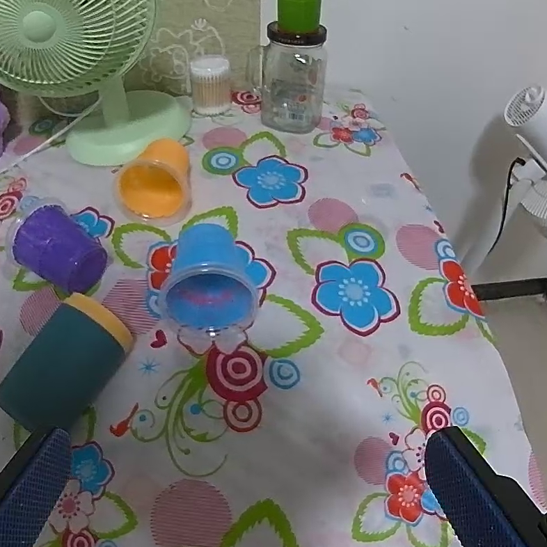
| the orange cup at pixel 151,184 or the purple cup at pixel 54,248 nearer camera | purple cup |
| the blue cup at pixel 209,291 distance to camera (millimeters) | 384 |
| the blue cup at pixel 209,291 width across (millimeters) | 59 |
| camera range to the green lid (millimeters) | 399 |
